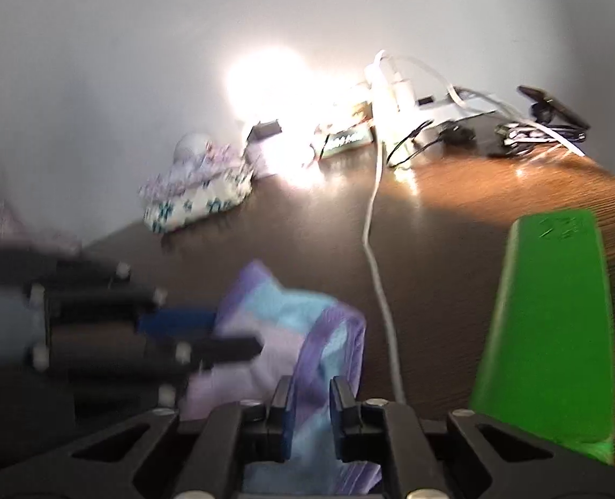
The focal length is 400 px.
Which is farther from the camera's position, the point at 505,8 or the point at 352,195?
the point at 505,8

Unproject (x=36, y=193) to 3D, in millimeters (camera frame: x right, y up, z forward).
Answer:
(-740, 174, 911)

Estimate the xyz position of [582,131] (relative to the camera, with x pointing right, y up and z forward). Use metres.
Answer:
(0.304, 0.141, 0.358)

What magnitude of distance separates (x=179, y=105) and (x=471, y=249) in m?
0.70

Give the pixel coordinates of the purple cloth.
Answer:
(292, 338)

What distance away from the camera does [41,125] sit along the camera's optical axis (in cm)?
81.9

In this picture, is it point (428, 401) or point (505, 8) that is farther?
point (505, 8)

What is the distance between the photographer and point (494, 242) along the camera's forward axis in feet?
0.88

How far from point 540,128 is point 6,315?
1.563 feet

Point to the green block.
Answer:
(549,333)

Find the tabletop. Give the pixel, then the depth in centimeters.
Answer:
(464, 194), 35.4 centimeters

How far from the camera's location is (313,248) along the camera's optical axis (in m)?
0.37

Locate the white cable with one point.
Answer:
[375, 273]

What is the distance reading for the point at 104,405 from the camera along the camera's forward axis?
0.431 feet

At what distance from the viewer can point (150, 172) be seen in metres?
0.85

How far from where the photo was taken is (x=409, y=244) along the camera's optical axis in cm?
31.2

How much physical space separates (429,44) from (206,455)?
2.467ft

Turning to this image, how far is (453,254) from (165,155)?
2.374ft

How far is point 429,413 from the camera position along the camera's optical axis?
0.551 feet

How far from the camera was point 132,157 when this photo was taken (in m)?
0.84

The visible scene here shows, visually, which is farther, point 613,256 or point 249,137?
point 249,137
